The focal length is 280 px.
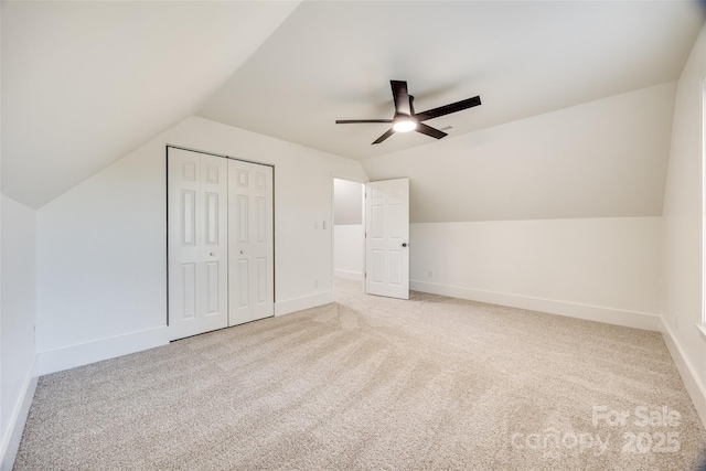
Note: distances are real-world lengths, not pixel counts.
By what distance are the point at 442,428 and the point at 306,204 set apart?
3267mm

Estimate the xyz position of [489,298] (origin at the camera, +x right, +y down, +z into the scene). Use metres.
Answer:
(2.23, 1.03, 4.58)

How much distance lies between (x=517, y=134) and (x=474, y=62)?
64.0 inches

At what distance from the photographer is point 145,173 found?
9.21ft

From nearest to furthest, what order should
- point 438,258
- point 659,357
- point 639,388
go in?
point 639,388
point 659,357
point 438,258

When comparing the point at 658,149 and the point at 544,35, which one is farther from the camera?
the point at 658,149

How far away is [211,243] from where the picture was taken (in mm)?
3260

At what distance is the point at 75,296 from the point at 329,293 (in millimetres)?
2934

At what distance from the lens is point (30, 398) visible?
1926 millimetres

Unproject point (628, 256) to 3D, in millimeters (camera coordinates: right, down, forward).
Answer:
(3456, 263, 3514)

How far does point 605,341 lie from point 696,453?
1.77m

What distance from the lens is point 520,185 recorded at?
3.87 m

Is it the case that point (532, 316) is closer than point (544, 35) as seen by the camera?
No

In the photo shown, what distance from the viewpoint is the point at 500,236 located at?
4.52 metres

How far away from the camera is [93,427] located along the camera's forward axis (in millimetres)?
1707

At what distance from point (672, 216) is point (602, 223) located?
0.94 metres

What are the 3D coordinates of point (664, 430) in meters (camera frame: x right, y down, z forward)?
(1.84, 1.15, 1.65)

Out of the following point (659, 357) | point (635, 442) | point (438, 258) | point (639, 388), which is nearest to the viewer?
point (635, 442)

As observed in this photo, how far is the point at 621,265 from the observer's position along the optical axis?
11.6 feet

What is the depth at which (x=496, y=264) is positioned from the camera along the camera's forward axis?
453cm

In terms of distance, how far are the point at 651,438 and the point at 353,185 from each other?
5.26 metres

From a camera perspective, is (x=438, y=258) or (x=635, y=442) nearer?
(x=635, y=442)

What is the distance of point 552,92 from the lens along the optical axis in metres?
2.58
